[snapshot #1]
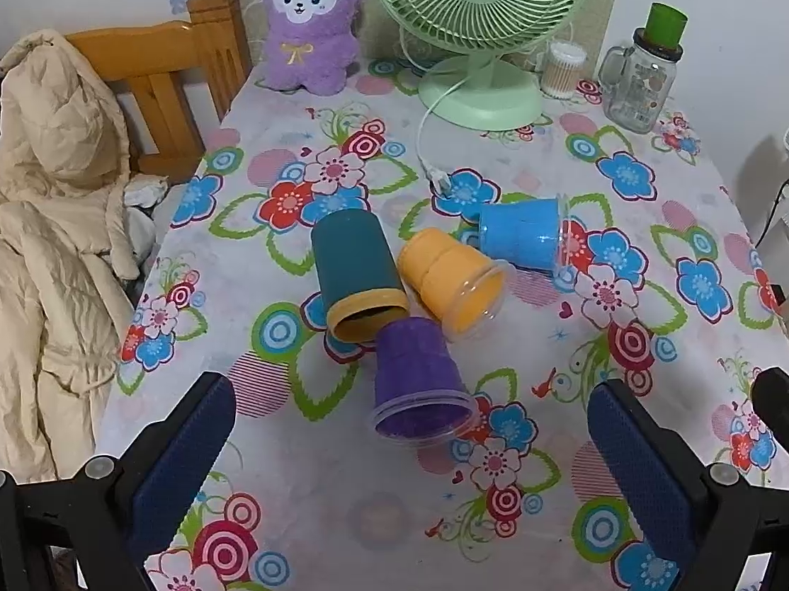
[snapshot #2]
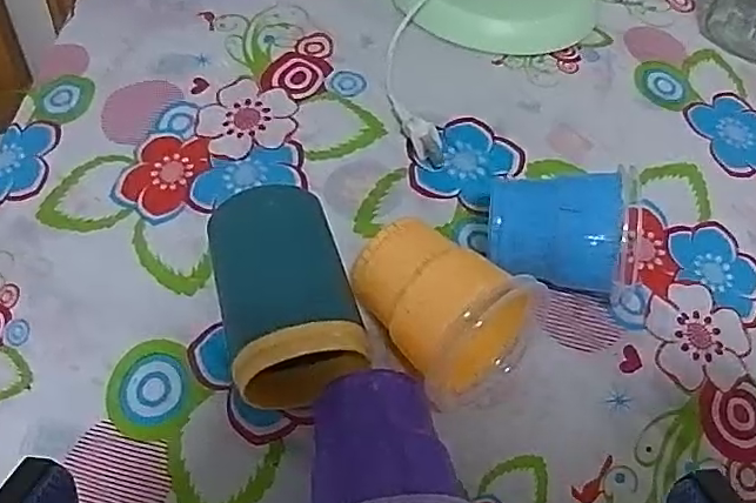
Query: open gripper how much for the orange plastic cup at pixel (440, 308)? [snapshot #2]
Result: 0.062 m
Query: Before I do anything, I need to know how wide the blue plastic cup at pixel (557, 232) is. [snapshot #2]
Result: 0.071 m
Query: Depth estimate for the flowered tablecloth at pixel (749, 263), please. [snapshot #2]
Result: 0.424 m
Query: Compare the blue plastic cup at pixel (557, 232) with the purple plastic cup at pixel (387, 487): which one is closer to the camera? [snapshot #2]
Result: the purple plastic cup
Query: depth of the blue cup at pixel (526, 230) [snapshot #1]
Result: 0.368 m
